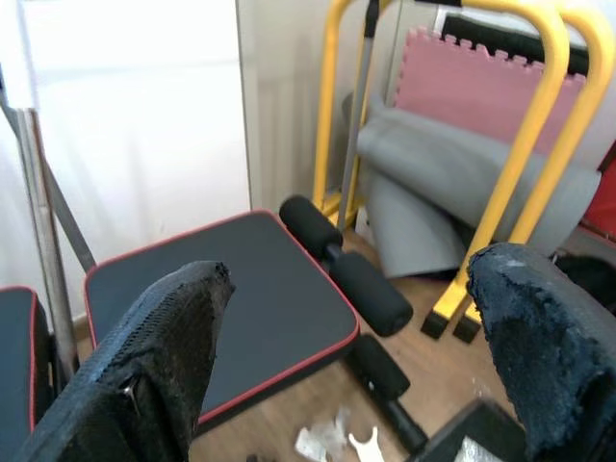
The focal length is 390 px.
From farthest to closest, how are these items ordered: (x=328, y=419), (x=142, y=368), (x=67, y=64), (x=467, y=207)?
(x=467, y=207) → (x=328, y=419) → (x=67, y=64) → (x=142, y=368)

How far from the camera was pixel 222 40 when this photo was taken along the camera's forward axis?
2.761ft

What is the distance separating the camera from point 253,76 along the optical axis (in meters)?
0.934

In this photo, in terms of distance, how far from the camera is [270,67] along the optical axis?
1049 millimetres

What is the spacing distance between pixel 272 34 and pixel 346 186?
43.0 cm

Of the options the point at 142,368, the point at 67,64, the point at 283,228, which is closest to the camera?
the point at 142,368

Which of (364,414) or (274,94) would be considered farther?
(274,94)

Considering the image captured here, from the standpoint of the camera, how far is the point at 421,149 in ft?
3.333

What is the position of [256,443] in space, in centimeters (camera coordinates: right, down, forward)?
(-10.2, 44.6, 79.4)

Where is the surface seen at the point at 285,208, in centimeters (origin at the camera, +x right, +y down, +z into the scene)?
(-3.4, -2.6, 61.9)

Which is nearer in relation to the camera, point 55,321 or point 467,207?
point 55,321

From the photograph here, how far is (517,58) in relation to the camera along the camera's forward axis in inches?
40.31

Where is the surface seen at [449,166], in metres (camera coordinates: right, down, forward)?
(0.358, -0.145, 0.986)

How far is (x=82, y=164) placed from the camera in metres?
0.773

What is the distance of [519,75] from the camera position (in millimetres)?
1024

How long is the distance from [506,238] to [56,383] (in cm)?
95.3

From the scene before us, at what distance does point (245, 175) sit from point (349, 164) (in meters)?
0.287

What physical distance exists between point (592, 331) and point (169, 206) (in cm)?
97.3

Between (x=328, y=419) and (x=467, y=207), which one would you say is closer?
(x=328, y=419)

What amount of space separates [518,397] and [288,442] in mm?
829

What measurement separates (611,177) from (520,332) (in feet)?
3.730

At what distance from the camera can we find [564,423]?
0.066 m

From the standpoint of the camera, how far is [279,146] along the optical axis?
1224 millimetres
